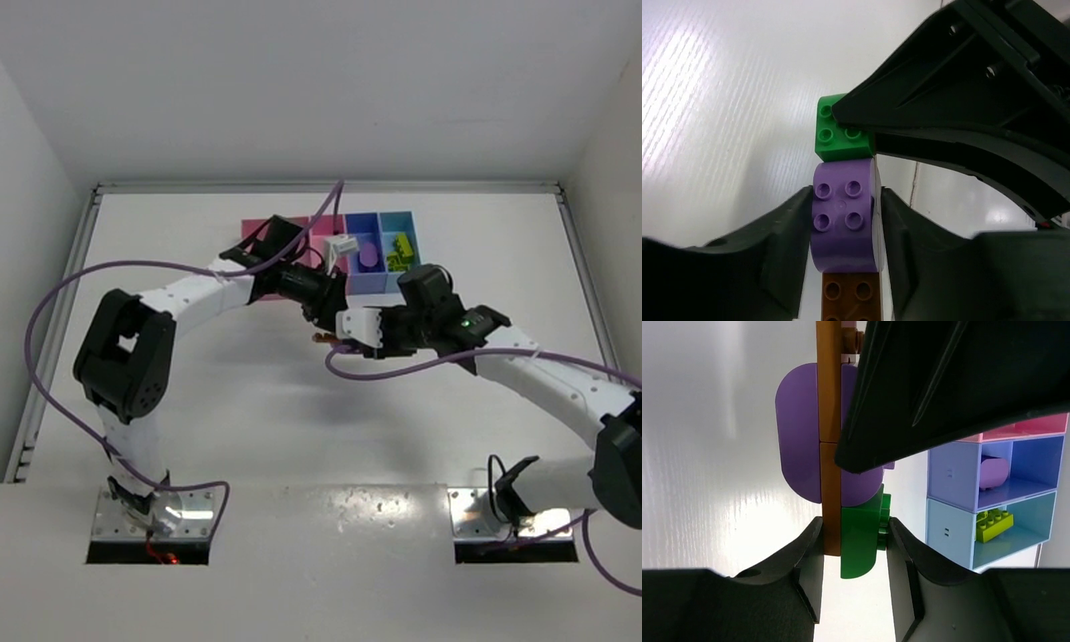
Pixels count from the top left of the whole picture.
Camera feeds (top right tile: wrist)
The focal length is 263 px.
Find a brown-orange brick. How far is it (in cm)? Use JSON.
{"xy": [850, 301], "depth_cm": 13.5}
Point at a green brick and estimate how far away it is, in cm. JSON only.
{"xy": [836, 137], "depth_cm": 15.0}
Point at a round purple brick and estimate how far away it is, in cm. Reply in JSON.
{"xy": [843, 221], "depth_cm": 13.1}
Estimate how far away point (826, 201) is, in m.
0.14
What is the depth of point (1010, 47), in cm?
10.4
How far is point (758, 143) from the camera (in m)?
0.26
